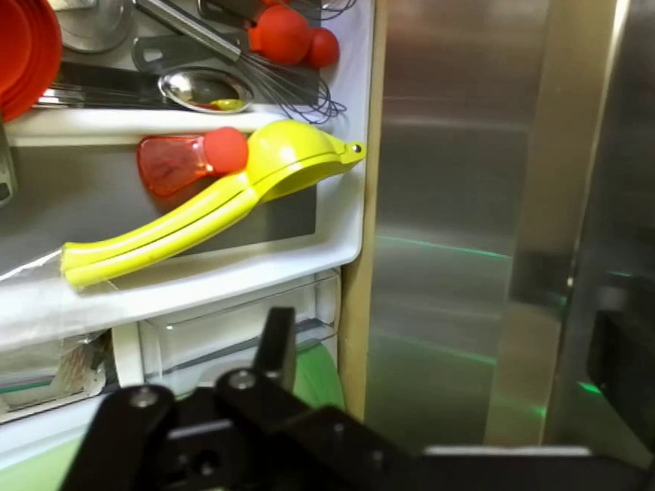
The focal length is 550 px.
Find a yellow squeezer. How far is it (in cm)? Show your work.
Position in the image: (298, 156)
Opposite edges: (60, 268), (331, 136)
Size in the image = sqrt((331 - 60)^2 + (268 - 136)^2) = 301 px
Physical size: about 21.1 cm
Distance = focal length * physical size / size in the image = 550 * 21.1 / 301 = 38.6 cm
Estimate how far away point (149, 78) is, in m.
0.372
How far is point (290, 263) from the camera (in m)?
0.459
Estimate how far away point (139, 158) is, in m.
0.375
